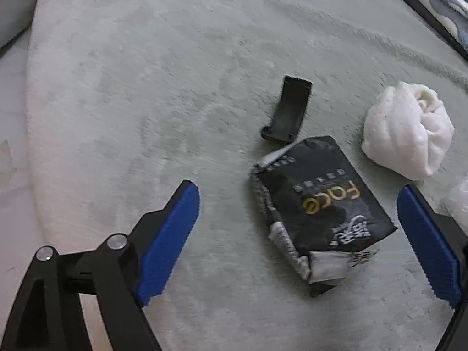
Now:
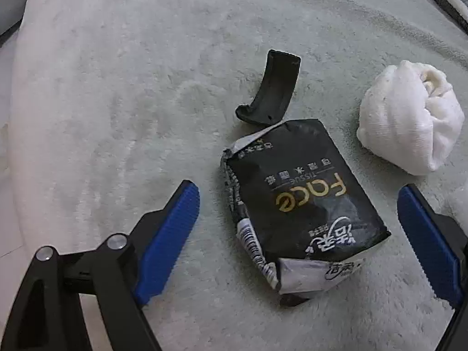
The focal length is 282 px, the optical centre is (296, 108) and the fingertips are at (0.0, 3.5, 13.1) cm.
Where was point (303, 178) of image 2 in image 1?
[324, 186]
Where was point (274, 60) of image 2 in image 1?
[289, 85]
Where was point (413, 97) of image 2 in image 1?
[410, 114]
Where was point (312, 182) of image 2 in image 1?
[332, 188]
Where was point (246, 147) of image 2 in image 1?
[273, 162]
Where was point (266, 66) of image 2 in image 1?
[281, 90]
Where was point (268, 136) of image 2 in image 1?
[291, 152]
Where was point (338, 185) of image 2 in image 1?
[353, 190]
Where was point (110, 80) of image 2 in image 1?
[136, 103]
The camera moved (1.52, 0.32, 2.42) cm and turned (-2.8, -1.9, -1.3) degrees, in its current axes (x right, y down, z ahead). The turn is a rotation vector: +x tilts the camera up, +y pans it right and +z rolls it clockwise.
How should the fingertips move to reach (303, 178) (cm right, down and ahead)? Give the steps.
In image 1: (324, 186)
Lens distortion: small
With the camera's turn undone = (324, 186) rotated by (2.8, 1.9, 1.3) degrees = (331, 172)
Parallax in x = 331 − 303 = 28 px
Pixels from centre = 331 − 296 = 35 px
Depth = (focal length × move right − pixels from centre × move ahead) ÷ parallax = (282 × 1.52 − 35 × 2.42) ÷ 28 = (428.64 − 84.7) ÷ 28 = 343.94 ÷ 28 = 12.3 cm
Right of the camera = (x − centre x) × depth ÷ focal length = (303 − 296) × 12.3 ÷ 282 = 0.3 cm
Down from the camera = (y − centre y) × depth ÷ focal length = (178 − 108) × 12.3 ÷ 282 = 3.1 cm
Offset = (right, down, depth) − fingertips = (0.3, 3.1, 12.3) − (0.0, 3.5, 13.1) = (0.3, -0.4, -0.8) cm
Between the fingers? yes
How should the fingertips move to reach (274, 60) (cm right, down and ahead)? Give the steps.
In image 1: (289, 85)
Lens distortion: small
With the camera's turn undone = (289, 85) rotated by (2.8, 1.9, 1.3) degrees = (299, 71)
Parallax in x = 299 − 274 = 25 px
Pixels from centre = 299 − 296 = 3 px
Depth = (focal length × move right − pixels from centre × move ahead) ÷ parallax = (282 × 1.52 − 3 × 2.42) ÷ 25 = (428.64 − 7.26) ÷ 25 = 421.38 ÷ 25 = 16.9 cm
Right of the camera = (x − centre x) × depth ÷ focal length = (274 − 296) × 16.9 ÷ 282 = -1.3 cm
Down from the camera = (y − centre y) × depth ÷ focal length = (60 − 108) × 16.9 ÷ 282 = -2.9 cm
Offset = (right, down, depth) − fingertips = (-1.3, -2.9, 16.9) − (0.0, 3.5, 13.1) = (-1.3, -6.4, 3.8) cm
Between the fingers? no
